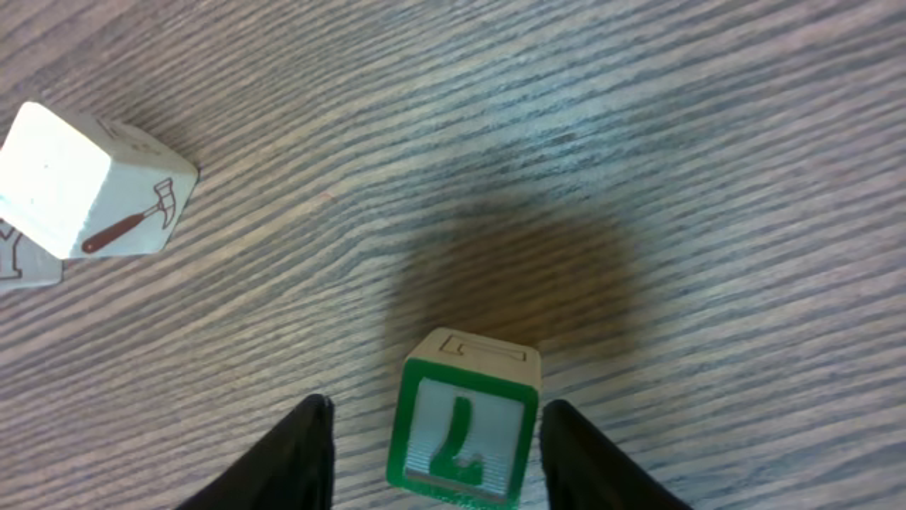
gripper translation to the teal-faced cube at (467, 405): Right by 0.4 cm, then up by 0.4 cm, then forward by 0.1 cm
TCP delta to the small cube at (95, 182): Left by 8.4 cm, then up by 4.2 cm, then forward by 3.3 cm
